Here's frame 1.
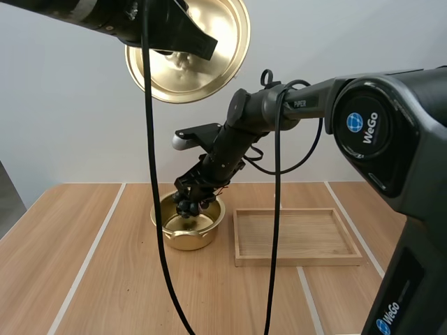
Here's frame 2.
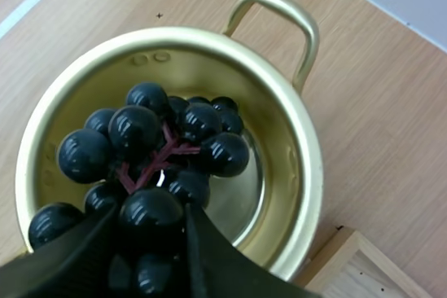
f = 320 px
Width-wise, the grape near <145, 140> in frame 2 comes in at 0.021 m.
